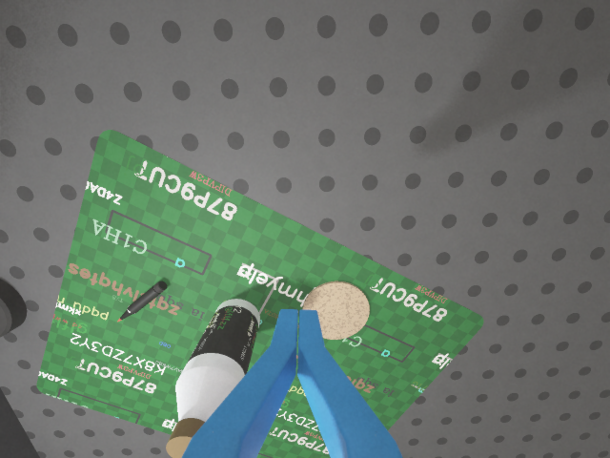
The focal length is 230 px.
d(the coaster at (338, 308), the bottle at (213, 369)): 17 cm.
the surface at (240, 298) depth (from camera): 32 cm.
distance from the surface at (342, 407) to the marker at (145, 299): 32 cm.
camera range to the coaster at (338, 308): 32 cm.
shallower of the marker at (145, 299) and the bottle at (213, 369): The bottle.
